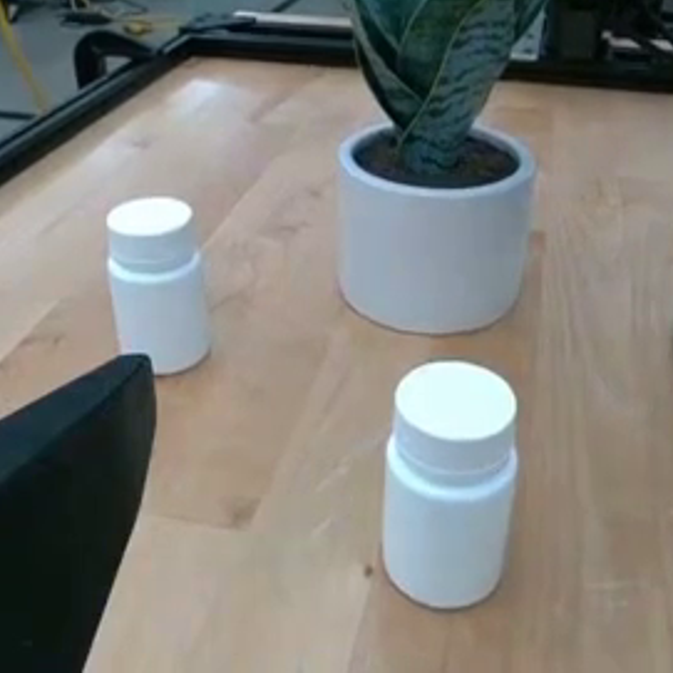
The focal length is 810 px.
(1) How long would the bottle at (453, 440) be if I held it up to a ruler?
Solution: 8 cm
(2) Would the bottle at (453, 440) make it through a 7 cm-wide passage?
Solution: yep
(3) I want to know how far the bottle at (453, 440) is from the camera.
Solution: 23 cm
